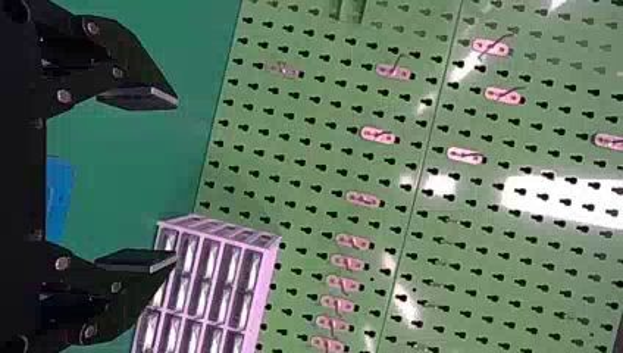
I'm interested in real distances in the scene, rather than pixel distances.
Please give distance of the point at <481, 287> from the point at <229, 305>.
Answer:
0.550 m
Is the point at <506, 314> less than 1.6 m away from where the picture was taken?
Answer:
yes
Check whether the point at <569, 90> lies at a greater depth than the point at <229, 305>.
Answer:
yes
Is the point at <481, 287> more distant from the camera than 0.3 m?
Answer:
yes
Please estimate how far the point at <506, 314> lies from the point at <445, 22>.
Answer:
0.671 m
Give me the range from the camera to the point at <445, 22>.
Answer:
0.710 m
Looking at this photo, what's the depth of the point at <322, 211>?
Answer:
0.734 m
Quick one: depth of the point at <472, 40>?
Answer:
0.707 m
